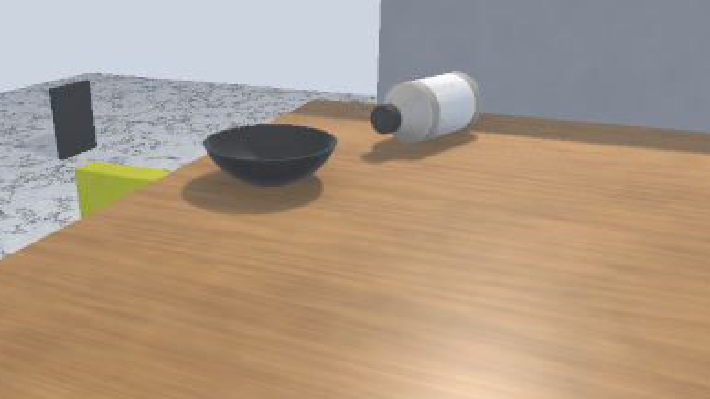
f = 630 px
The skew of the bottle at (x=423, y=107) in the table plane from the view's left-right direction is 48 deg.
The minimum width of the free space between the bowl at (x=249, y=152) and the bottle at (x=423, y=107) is 8 centimeters.
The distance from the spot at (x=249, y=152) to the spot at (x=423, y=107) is 19 centimeters.
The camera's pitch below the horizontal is 21 deg.
